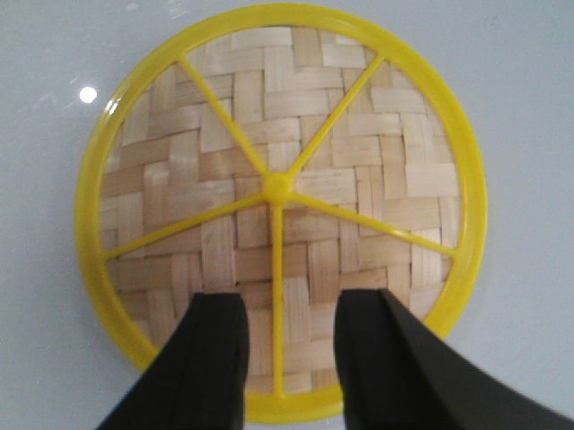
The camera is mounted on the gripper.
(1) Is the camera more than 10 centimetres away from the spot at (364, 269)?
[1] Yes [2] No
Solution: 1
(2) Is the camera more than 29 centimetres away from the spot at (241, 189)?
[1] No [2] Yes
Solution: 1
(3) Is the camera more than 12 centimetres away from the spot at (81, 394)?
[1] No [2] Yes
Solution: 2
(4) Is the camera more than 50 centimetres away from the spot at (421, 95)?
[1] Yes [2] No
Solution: 2
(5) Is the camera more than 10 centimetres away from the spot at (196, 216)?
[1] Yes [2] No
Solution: 1
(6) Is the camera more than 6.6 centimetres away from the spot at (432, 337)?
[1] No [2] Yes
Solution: 2
